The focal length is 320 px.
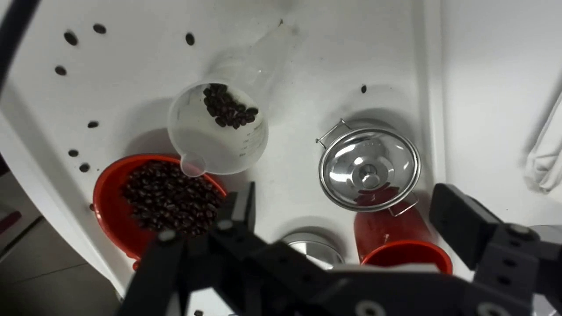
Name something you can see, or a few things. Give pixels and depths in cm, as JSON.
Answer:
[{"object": "jug", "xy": [210, 147], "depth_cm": 33.1}, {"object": "lidded pot", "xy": [369, 169], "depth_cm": 31.9}]

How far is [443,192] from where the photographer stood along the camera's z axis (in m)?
0.149

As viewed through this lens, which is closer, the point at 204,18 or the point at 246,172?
the point at 204,18

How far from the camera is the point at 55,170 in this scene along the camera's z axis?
391 mm

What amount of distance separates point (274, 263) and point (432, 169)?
0.316 m

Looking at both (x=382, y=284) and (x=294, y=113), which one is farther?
(x=294, y=113)

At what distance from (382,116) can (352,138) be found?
0.164 feet

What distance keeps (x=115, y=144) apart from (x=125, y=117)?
40 mm

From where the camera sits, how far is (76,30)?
31.1 cm

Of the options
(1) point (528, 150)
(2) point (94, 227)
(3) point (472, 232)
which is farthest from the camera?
(2) point (94, 227)

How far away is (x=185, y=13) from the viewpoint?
0.298 m

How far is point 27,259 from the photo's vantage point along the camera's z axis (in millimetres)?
1447

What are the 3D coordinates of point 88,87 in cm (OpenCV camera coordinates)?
(-20.1, -7.4, 33.8)

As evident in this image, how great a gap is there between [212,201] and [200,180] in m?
0.029

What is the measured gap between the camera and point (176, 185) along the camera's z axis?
0.371 m

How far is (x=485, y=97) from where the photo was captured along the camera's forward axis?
12.92 inches

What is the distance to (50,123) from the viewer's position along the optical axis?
0.362 metres

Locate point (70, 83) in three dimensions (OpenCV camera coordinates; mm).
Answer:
(-219, -79, 337)
